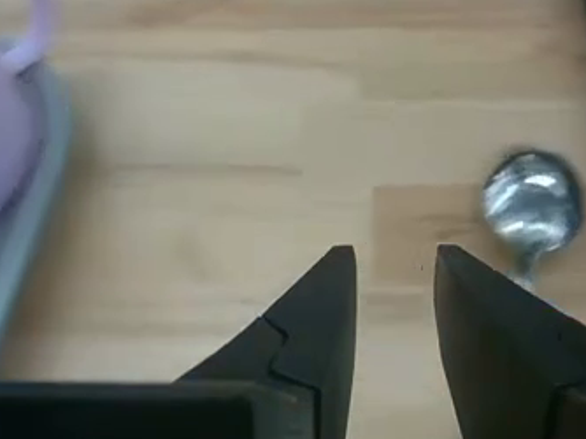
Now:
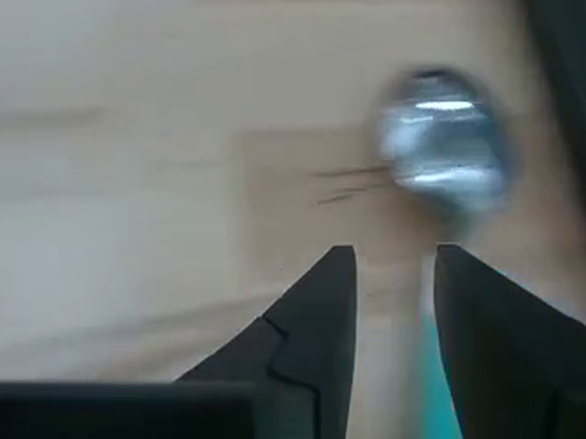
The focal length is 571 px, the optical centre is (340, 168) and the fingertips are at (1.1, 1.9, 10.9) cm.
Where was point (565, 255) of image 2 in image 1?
out of view
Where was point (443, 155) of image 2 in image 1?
[524, 208]
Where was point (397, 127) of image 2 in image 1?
[492, 188]
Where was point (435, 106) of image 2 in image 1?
[524, 174]
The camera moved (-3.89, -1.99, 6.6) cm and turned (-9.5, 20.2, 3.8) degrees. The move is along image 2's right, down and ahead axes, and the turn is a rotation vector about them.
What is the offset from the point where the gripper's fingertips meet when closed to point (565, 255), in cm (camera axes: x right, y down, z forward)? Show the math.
Match in image 1: out of view, so can't triangulate
Depth by eye ≈ 17.4 cm
Right of the camera = (x - centre x) × depth / focal length = (565 - 340) × 17.4 / 571 = 6.9 cm
Down from the camera = (y - centre y) × depth / focal length = (255 - 168) × 17.4 / 571 = 2.7 cm
Offset = (right, down, depth) - fingertips = (6.9, 2.7, 17.4) - (1.1, 1.9, 10.9) = (5.8, 0.8, 6.5) cm
If I closed now, would that point be between the fingertips? no
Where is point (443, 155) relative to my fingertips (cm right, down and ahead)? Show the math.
Match in image 1: (524, 208)
Lens distortion: small
Without the rotation = (524, 208) rotated by (9.5, -20.2, -3.8) degrees = (316, 107)
Disparity in x = 316 - 443 = -127 px
Pixels from centre = 316 - 340 = -24 px
Depth = (focal length × move right - pixels from centre × move ahead) / disparity = (571 × (-3.89) - (-24) × 6.6) / (-127) = (-2221.19 - (-158.4)) / (-127) = -2062.79 / (-127) = 16.2 cm
Right of the camera = (x - centre x) × depth / focal length = (443 - 340) × 16.2 / 571 = 2.9 cm
Down from the camera = (y - centre y) × depth / focal length = (155 - 168) × 16.2 / 571 = -0.4 cm
Offset = (right, down, depth) - fingertips = (2.9, -0.4, 16.2) - (1.1, 1.9, 10.9) = (1.8, -2.3, 5.3) cm
If I closed now, would that point be between the fingertips? no
